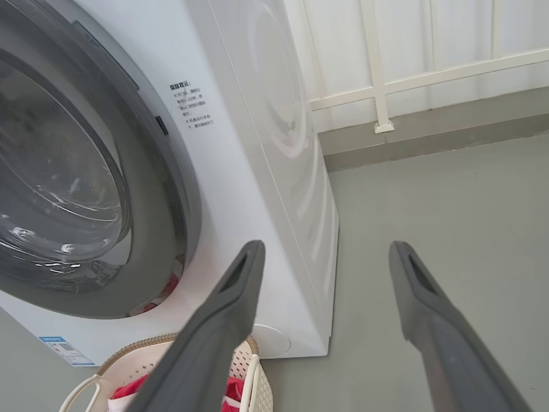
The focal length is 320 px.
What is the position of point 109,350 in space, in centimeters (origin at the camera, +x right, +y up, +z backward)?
(-33.0, -29.2, -68.1)

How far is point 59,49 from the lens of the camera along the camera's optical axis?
297mm

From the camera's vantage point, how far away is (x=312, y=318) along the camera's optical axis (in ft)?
1.68

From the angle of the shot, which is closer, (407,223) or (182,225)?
(182,225)

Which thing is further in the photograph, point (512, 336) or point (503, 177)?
point (503, 177)

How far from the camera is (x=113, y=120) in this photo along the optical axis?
0.33 m

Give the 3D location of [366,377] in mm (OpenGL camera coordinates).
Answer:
(156, -293, -522)

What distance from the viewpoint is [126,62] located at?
32.4cm

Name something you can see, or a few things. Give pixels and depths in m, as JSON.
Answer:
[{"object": "white railing", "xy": [485, 65], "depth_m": 0.977}]

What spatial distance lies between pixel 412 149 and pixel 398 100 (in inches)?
10.44

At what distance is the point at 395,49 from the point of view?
1070 millimetres

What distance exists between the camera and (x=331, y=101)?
113.8 centimetres

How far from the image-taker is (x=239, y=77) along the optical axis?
37.6 cm

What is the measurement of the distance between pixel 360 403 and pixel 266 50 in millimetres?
576

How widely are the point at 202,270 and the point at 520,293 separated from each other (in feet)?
1.88

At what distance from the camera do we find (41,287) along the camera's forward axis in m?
0.54

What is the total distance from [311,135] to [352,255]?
1.042ft

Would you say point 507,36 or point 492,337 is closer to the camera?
point 492,337
